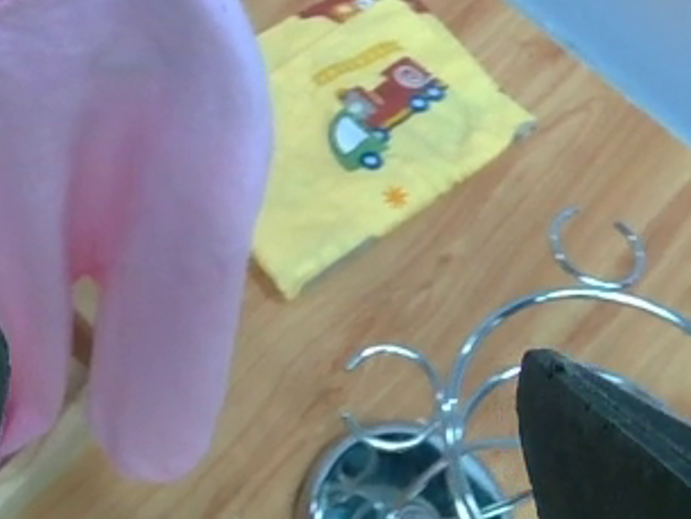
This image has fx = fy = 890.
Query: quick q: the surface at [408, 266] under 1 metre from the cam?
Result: yes
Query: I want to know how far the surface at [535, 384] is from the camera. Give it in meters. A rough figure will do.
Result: approximately 0.14 metres
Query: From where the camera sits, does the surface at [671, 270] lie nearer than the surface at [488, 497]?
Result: no
